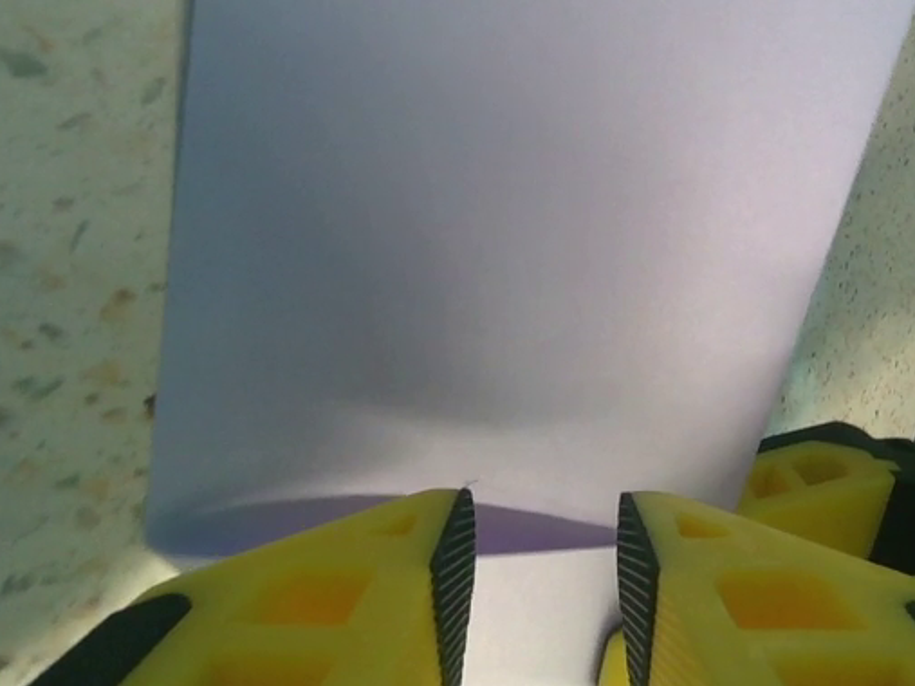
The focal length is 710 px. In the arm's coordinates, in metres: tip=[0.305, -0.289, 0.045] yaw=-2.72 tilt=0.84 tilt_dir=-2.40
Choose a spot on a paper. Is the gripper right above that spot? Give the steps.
Paper: pixel (533, 94)
Spot straight below the gripper: (425, 455)
Gap right in the image ≈ 0.023 m
Gap up in the image ≈ 0.056 m
Image right, in the arm's axes = (cos(yaw), sin(yaw)) = (cos(-2.72), sin(-2.72)) = (-0.912, -0.409)
Image up, in the arm's axes = (-sin(yaw), cos(yaw)) = (0.409, -0.912)
Move = gap right × image right + gap up × image up = 0.023 × (-0.912, -0.409) + 0.056 × (0.409, -0.912) = (0.002, -0.060) m
Goal = tip + move = (0.305, -0.289) + (0.002, -0.060) = (0.307, -0.349) m
Distance to move = √(0.002² + (-0.060)²) = 0.060 m
Lined up (within 0.02 m)? 0.060 ≥ 0.02, so no
